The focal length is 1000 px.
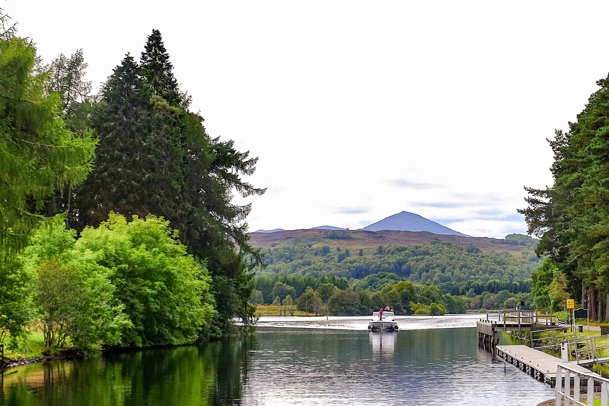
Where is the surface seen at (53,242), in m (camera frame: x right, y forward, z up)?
(-16.31, 65.55, -2.60)

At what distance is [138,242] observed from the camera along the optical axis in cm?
7687

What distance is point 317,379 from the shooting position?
51.7 meters

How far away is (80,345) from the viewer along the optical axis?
211ft

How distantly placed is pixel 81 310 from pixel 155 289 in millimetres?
11670

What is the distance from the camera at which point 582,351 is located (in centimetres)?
5156

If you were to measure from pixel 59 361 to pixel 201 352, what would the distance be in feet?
51.7

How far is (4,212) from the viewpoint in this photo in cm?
4213

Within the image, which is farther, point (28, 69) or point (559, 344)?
point (559, 344)

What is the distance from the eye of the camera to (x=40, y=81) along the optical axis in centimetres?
5270

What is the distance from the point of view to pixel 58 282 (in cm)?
6036

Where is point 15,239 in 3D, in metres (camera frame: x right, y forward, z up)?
(-12.77, 44.54, -1.61)

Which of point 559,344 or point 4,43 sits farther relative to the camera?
point 559,344

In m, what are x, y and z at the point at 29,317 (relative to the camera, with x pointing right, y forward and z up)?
(-15.30, 56.00, -6.38)

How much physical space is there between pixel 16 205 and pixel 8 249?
10.4 feet

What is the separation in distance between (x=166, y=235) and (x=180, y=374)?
27619 mm

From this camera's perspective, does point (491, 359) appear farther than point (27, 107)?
Yes

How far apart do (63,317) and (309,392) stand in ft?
77.4

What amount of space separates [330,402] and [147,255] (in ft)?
121

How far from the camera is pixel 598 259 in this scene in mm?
73755

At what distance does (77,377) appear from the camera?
49.4 m

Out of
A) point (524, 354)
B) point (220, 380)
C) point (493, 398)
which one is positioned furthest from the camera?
point (524, 354)

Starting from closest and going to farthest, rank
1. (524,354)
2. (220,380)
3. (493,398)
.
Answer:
(493,398)
(220,380)
(524,354)
